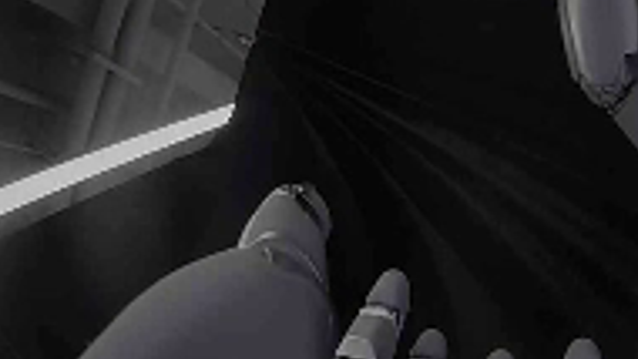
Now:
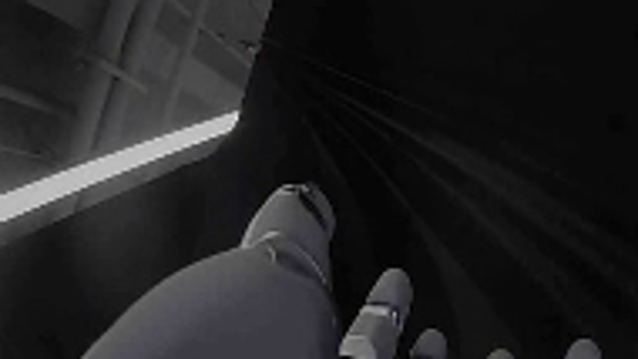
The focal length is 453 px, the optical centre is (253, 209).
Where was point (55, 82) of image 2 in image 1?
[50, 76]
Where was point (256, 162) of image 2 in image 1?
[253, 156]
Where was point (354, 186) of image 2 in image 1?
[350, 178]
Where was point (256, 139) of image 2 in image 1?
[253, 132]
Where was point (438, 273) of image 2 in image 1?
[437, 268]
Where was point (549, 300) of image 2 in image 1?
[546, 292]
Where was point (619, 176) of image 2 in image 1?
[617, 168]
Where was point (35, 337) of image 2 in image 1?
[30, 332]
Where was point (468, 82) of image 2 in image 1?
[465, 74]
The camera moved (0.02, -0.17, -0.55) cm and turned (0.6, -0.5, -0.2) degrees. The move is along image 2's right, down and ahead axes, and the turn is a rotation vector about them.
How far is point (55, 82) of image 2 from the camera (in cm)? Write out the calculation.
In image 1: (50, 76)
Lens distortion: too large to triangulate
Estimated depth ≈ 235.4 cm
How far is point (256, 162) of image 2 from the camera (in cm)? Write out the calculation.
In image 1: (253, 156)
Lens distortion: too large to triangulate
Estimated depth ≈ 131.1 cm
